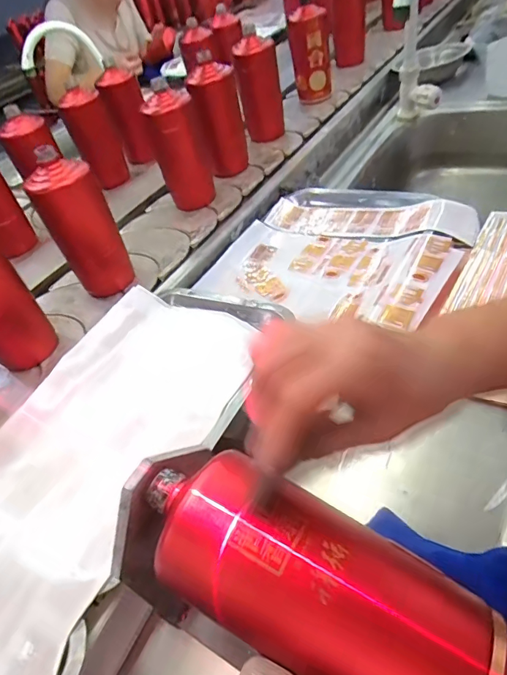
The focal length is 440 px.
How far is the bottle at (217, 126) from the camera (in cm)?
77.9
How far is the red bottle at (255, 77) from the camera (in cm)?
85.9
